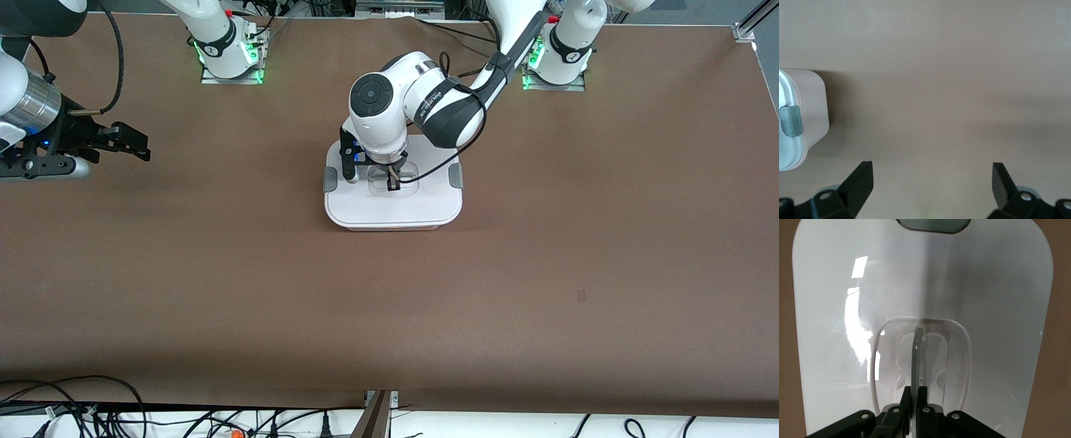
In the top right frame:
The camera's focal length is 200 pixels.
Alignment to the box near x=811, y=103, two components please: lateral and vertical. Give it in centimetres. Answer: 31.0 centimetres left and 0.1 centimetres up should do it.
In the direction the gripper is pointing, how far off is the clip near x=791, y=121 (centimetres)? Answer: Approximately 25.0 centimetres.
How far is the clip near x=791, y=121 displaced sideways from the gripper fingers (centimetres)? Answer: Around 31.0 centimetres left.
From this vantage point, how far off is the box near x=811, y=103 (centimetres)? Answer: Looks like 47.6 centimetres.
